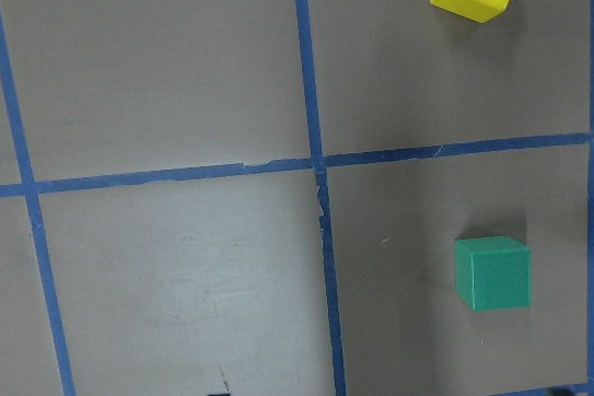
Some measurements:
(1) The green block width in centimeters?
Solution: 6.2 cm
